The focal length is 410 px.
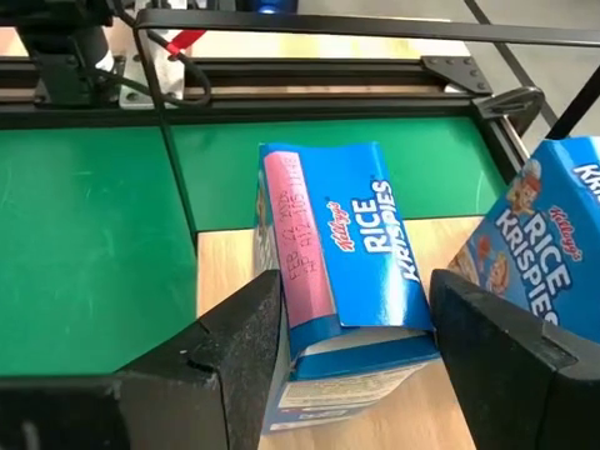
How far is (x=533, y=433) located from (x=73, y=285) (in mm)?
283

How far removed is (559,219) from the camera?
139 mm

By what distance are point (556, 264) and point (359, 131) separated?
10.17 inches

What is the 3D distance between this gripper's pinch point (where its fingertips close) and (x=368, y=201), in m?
0.025

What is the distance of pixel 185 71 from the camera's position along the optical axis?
37.5 cm

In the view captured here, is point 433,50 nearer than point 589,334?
No

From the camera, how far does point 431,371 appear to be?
213mm

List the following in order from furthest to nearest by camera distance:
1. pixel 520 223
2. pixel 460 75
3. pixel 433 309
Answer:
1. pixel 460 75
2. pixel 520 223
3. pixel 433 309

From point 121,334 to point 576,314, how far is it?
0.801 ft

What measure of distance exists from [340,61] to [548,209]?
1.016ft

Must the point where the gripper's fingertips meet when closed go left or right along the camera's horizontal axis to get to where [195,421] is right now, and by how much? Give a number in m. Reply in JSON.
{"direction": "left", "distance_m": 0.031}

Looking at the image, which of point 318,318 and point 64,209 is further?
point 64,209

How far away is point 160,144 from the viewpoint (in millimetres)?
350

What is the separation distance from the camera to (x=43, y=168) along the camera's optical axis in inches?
12.92

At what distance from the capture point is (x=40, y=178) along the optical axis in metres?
0.323

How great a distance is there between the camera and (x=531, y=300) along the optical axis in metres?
0.154

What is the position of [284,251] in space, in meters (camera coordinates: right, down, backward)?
(-0.004, 0.007, -0.105)

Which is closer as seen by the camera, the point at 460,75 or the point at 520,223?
the point at 520,223

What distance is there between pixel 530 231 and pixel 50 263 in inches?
11.40

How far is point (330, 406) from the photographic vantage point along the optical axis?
0.143 metres

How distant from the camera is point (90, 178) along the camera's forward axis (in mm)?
326

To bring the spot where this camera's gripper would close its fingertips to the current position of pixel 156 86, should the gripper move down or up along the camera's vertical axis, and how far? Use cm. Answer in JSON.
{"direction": "up", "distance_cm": 7.4}

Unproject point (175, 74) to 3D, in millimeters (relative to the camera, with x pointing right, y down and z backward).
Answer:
(-109, -133, -367)

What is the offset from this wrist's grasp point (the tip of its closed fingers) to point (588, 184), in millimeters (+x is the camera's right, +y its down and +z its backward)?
(79, -32, -21)

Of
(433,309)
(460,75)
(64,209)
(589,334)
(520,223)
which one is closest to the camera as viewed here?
(433,309)

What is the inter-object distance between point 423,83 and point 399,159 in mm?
106

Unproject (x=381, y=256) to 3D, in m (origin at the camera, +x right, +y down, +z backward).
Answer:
(0.021, 0.008, -0.103)
